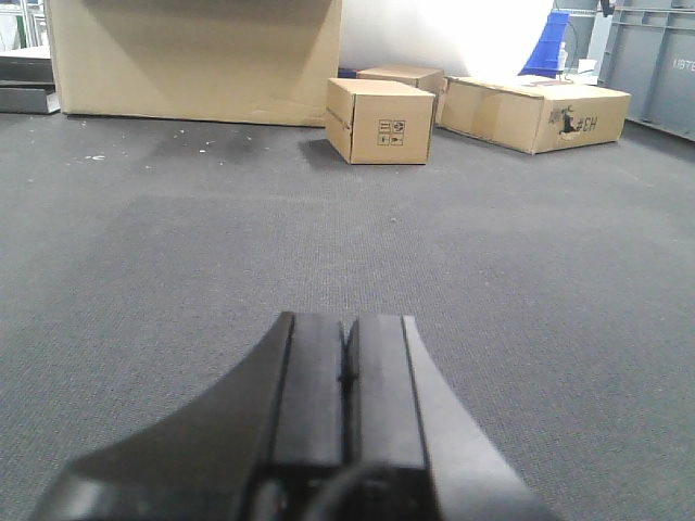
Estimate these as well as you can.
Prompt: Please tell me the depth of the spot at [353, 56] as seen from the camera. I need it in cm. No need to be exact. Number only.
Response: 109

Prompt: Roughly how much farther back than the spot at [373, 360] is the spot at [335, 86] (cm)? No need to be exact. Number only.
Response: 68

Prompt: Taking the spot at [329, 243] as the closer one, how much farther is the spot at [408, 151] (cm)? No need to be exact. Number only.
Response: 25

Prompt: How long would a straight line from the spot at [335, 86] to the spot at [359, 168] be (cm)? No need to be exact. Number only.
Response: 15

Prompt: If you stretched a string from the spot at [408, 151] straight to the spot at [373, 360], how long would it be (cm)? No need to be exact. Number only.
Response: 66

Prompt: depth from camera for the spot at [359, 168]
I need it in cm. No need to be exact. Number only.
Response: 72

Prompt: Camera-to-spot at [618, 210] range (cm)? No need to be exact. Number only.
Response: 63

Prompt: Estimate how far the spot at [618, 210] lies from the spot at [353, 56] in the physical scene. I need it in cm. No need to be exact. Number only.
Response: 64

